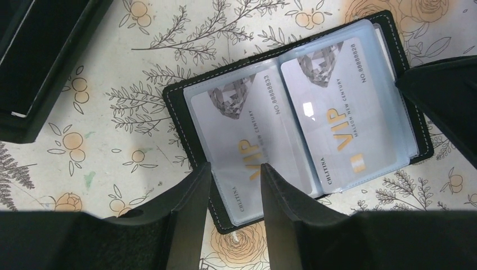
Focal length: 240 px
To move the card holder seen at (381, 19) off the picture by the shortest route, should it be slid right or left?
right

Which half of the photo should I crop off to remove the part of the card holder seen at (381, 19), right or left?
right

